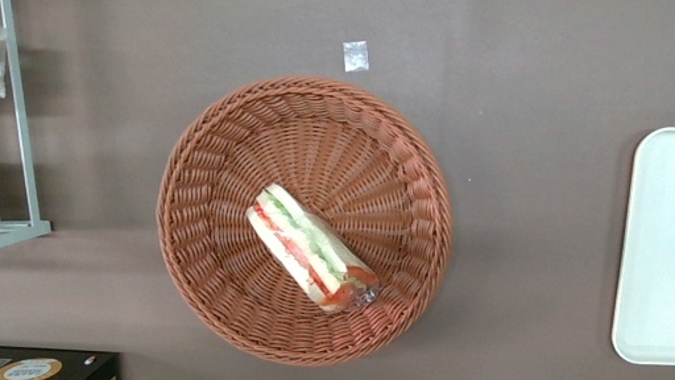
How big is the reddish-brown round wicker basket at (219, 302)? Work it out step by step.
Real size ≈ 29.3 cm
Edges: (157, 221), (450, 221)
Apparent size = 450 − 157 = 293 px
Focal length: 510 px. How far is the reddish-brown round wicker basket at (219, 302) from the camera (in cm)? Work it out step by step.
Depth = focal length × real size ÷ apparent size = 510 × 29.3 ÷ 293 = 51.0 cm
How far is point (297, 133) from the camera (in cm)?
53.5
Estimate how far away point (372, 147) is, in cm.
53.8
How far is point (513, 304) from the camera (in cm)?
57.9
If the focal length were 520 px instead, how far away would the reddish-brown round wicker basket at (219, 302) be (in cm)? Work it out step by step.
Depth = focal length × real size ÷ apparent size = 520 × 29.3 ÷ 293 = 52.0 cm
